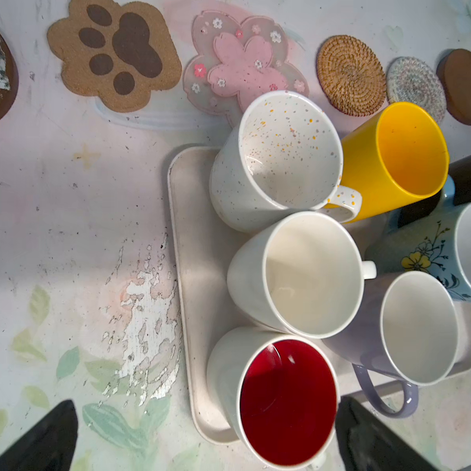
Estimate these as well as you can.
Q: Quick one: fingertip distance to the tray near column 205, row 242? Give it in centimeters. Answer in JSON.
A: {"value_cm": 18.2}
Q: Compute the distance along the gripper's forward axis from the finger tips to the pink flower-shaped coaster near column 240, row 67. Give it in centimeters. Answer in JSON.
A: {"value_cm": 29.7}
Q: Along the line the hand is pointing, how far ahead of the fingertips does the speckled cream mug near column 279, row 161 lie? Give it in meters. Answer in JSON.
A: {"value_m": 0.216}
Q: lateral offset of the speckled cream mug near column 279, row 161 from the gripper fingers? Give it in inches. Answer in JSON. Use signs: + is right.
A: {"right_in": 2.9}
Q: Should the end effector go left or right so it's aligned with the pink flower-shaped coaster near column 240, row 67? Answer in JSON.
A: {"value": "right"}
